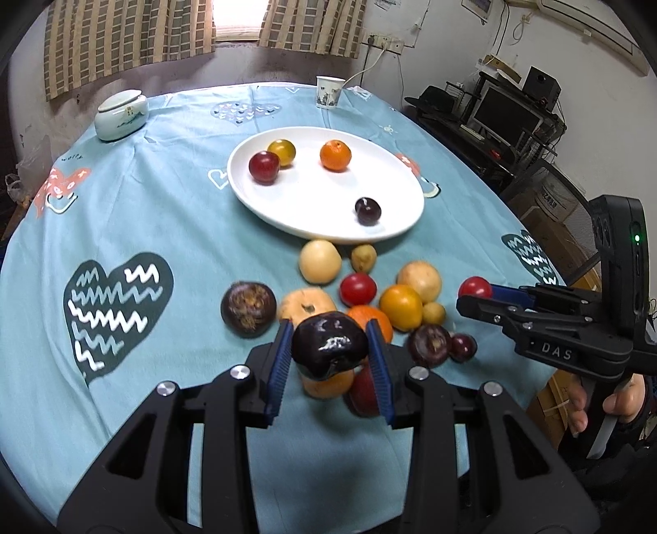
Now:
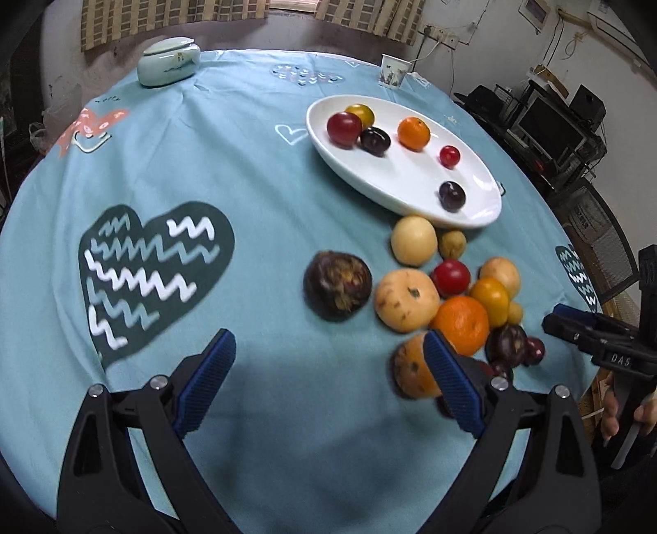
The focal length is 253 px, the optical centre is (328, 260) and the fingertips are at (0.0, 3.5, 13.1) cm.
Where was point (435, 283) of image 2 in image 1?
[339, 296]
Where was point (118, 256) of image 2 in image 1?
[92, 301]
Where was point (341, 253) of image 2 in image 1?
[249, 282]
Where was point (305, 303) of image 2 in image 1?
[224, 324]
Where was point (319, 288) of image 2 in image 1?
[228, 312]
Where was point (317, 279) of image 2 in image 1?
[227, 305]
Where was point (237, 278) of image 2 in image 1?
[174, 309]
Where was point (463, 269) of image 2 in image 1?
[367, 281]
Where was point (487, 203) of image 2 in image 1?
[406, 211]
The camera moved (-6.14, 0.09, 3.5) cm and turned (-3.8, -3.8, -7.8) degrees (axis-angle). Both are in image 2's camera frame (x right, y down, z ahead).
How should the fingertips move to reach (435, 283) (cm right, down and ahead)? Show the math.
Match in image 1: (339, 296)
Lens distortion: too large to triangulate
Depth ≈ 18.4 cm
Right of the camera ≈ 8.3 cm
Down from the camera ≈ 1.7 cm
Offset = (right, down, depth) − fingertips = (8.3, 1.7, 18.4) − (0.0, 3.5, 13.1) = (8.3, -1.8, 5.3) cm
Would the fingertips close on that exact spot? no
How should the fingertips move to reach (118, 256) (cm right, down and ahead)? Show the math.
Match in image 1: (92, 301)
Lens distortion: too large to triangulate
Depth ≈ 14.1 cm
Right of the camera ≈ -15.8 cm
Down from the camera ≈ -0.4 cm
Offset = (right, down, depth) − fingertips = (-15.8, -0.4, 14.1) − (0.0, 3.5, 13.1) = (-15.8, -3.9, 1.0) cm
Would the fingertips close on that exact spot? no
